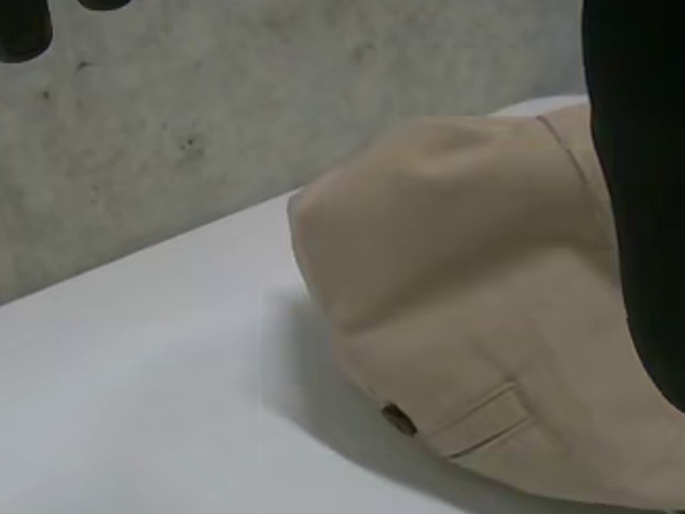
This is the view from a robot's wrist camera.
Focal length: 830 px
Operator: Estimate the distance between the camera and the surface at <45, 359>. Tell me briefly.
Robot: 55.8 centimeters or so.
Operator: For the surface at <184, 502> and the surface at <100, 281>, which is farther from the camera? Answer in a sentence.
Robot: The surface at <100, 281> is further.
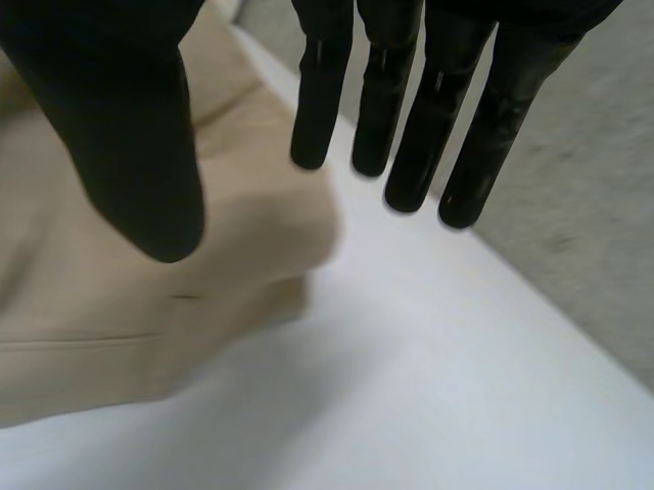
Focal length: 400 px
Operator: Estimate the distance between the camera and the surface at <592, 262>. Tell me briefly.
Robot: 54.7 centimeters or so.
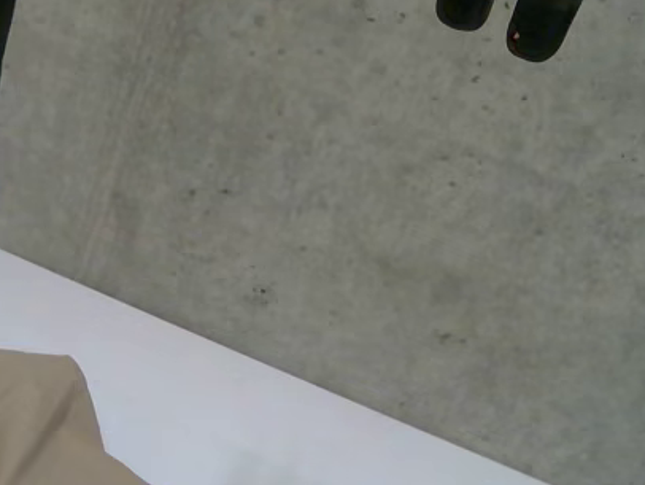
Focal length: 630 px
Operator: Estimate the distance between the camera and the surface at <591, 199>. Tell me briefly.
Robot: 64.1 centimeters or so.
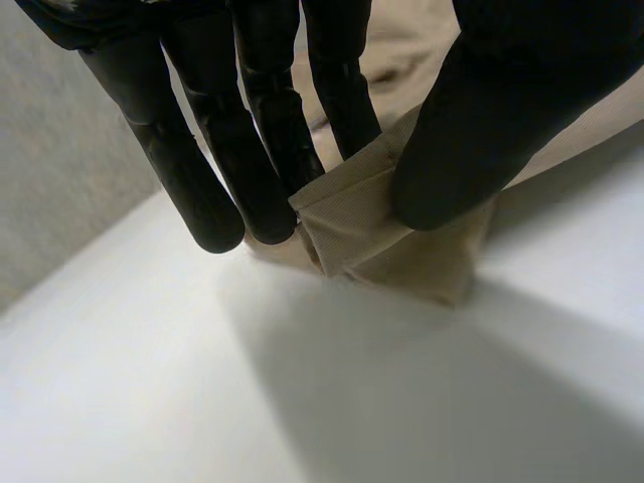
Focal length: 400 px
Operator: Estimate the distance between the camera and the surface at <185, 369>. Tell me briefly.
Robot: 28.4 centimeters or so.
